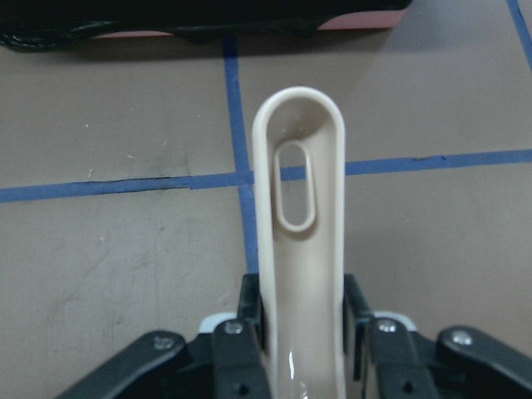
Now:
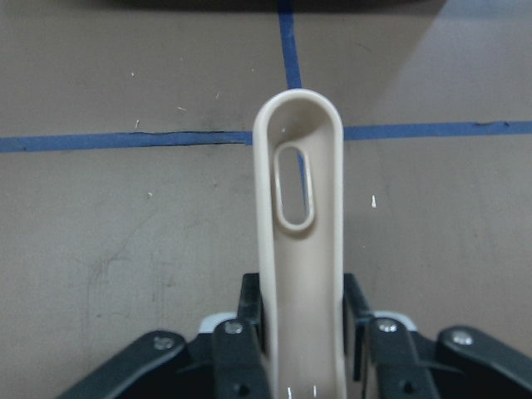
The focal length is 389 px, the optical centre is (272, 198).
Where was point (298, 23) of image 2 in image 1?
[242, 67]
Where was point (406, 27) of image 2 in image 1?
[347, 65]
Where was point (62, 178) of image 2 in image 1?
[24, 226]
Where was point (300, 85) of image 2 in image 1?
[243, 128]
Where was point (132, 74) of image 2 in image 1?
[86, 125]
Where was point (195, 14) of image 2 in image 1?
[146, 63]
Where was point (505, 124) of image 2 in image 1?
[442, 158]
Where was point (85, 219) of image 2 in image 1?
[44, 264]
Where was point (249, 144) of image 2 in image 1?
[194, 188]
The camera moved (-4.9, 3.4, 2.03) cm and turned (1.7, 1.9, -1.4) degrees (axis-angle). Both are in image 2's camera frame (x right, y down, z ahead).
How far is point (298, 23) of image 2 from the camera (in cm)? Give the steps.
In image 1: (242, 67)
Lens distortion: small
Corrected for the turn = (242, 67) rotated by (-1.7, -1.9, 1.4) degrees = (232, 79)
Shift in x = 232 - 298 = -66 px
Pixels from centre = 232 - 272 = -40 px
Depth = (focal length × move right - pixels from centre × move ahead) / shift = (389 × (-4.9) - (-40) × 2.03) / (-66) = (-1906.1 - (-81.2)) / (-66) = -1824.9 / (-66) = 27.7 cm
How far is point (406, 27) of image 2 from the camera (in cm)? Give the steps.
In image 1: (347, 65)
Lens distortion: small
Corrected for the turn = (347, 65) rotated by (-1.7, -1.9, 1.4) degrees = (336, 80)
Shift in x = 336 - 406 = -70 px
Pixels from centre = 336 - 272 = 64 px
Depth = (focal length × move right - pixels from centre × move ahead) / shift = (389 × (-4.9) - 64 × 2.03) / (-70) = (-1906.1 - 129.92) / (-70) = -2036.02 / (-70) = 29.1 cm
